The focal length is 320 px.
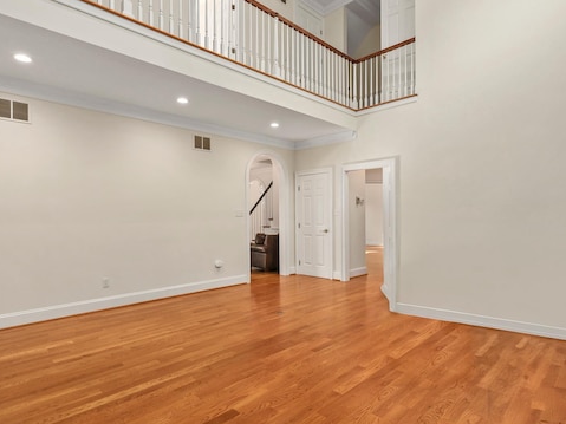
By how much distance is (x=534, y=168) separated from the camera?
355 cm

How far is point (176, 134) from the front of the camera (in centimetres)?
543

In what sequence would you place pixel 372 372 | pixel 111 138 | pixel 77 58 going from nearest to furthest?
pixel 372 372 < pixel 77 58 < pixel 111 138

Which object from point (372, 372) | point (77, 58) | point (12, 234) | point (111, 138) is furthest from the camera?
point (111, 138)

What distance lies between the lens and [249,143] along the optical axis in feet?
21.1

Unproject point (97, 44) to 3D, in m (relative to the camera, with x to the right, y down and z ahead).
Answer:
(-1.72, -1.57, 3.02)

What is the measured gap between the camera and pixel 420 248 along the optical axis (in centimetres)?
440

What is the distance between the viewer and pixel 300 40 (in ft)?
16.7

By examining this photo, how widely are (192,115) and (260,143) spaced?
1642 millimetres

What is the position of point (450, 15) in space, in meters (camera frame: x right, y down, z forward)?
(2.23, -2.60, 4.11)

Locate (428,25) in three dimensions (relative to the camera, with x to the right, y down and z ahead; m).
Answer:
(2.02, -2.59, 4.32)

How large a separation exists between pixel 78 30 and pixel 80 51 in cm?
30

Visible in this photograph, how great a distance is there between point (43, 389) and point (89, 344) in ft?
2.90

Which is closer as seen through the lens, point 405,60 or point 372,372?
point 372,372

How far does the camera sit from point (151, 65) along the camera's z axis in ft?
11.2

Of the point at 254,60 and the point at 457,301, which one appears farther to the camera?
the point at 254,60

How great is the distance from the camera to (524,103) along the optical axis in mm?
3614

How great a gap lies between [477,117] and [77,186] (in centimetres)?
533

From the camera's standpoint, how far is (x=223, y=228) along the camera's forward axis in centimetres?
605

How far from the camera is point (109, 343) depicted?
3.47m

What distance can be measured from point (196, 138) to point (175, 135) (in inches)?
15.1

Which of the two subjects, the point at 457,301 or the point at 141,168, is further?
the point at 141,168

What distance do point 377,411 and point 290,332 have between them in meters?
1.60
